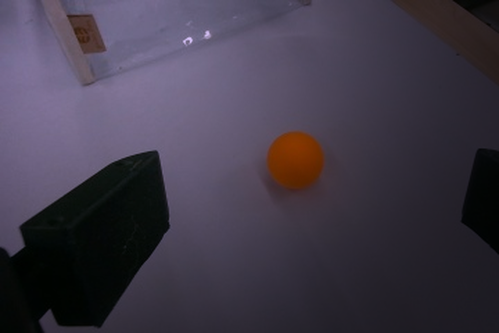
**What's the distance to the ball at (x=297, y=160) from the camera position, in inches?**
7.7 inches or so.

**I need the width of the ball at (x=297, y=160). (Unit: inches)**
Around 1.5 inches across.

